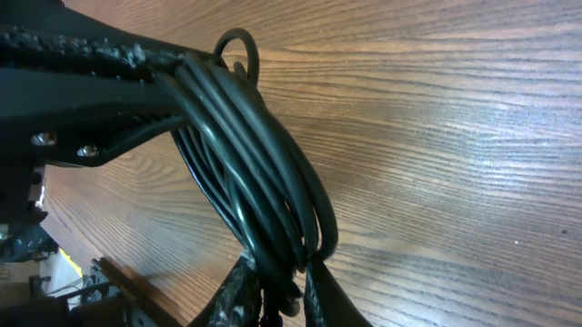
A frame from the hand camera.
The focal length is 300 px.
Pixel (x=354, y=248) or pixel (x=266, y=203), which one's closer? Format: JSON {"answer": "pixel (x=266, y=203)"}
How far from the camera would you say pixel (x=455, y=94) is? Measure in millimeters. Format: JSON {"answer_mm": 218}
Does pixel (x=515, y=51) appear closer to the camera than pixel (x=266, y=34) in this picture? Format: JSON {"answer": true}
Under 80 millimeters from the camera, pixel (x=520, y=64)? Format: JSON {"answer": false}
